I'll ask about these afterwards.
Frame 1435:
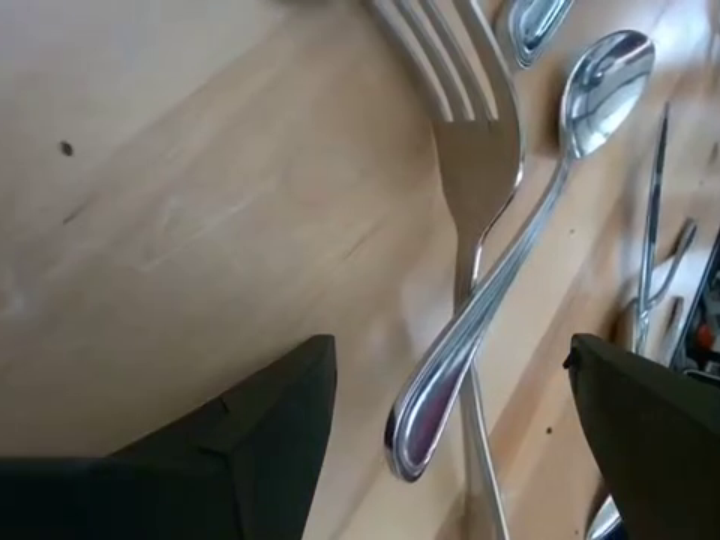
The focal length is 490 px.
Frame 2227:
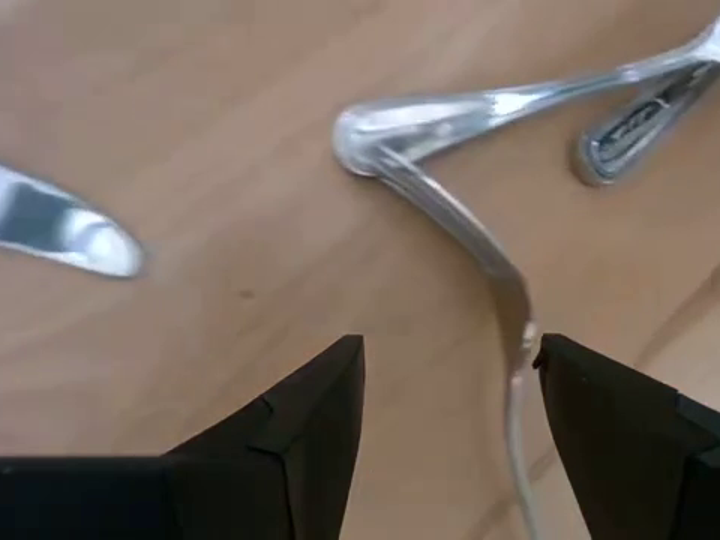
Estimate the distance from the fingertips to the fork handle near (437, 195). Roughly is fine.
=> ~6 cm
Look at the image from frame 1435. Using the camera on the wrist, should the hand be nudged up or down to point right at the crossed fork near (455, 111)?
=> up
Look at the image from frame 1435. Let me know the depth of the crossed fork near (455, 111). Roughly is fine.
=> ~11 cm
